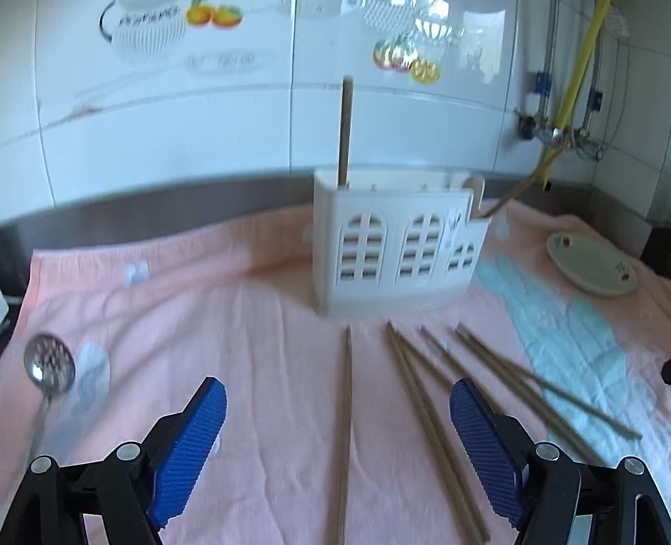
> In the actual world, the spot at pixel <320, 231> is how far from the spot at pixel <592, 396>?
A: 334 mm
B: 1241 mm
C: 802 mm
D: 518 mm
A
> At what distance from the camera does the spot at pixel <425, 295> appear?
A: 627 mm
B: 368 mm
B
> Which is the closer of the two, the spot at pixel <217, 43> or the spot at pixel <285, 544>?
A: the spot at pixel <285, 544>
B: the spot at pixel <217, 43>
A
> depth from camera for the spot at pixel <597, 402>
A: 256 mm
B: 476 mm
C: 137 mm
A
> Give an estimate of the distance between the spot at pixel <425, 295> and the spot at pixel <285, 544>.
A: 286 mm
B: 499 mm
A
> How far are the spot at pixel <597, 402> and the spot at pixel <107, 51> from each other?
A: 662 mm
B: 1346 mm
A
